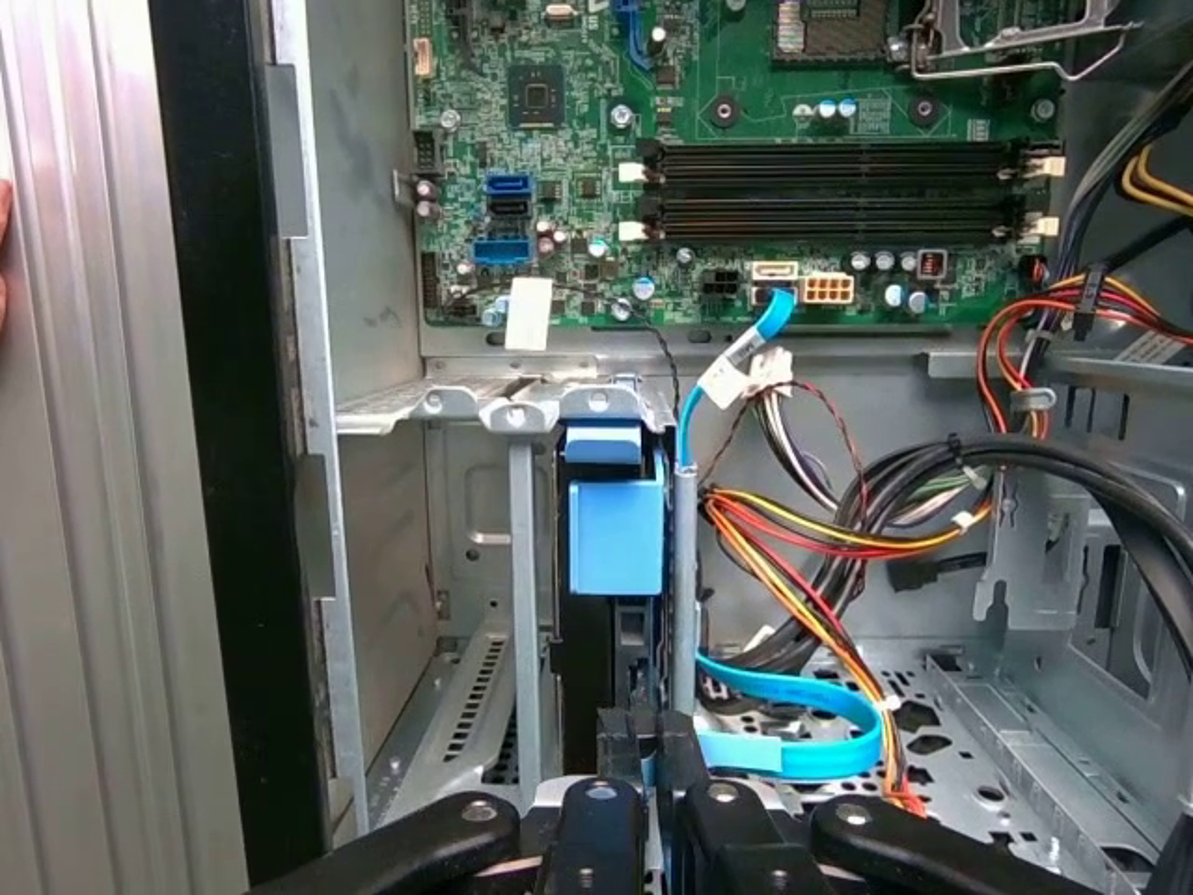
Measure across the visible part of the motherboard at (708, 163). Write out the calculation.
Actual span ≈ 23.4 cm
Endpoints: (416, 163), (1063, 163)
Span in the image = 1063 - 416 = 647 px
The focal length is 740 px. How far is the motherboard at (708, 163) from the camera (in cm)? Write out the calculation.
Depth = focal length × actual span / span in the image = 740 × 23.4 / 647 = 26.8 cm
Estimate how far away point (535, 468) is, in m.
0.173
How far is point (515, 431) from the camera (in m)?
0.160
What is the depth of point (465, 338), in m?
0.303
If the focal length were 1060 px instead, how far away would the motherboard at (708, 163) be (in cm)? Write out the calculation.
Depth = focal length × actual span / span in the image = 1060 × 23.4 / 647 = 38.3 cm
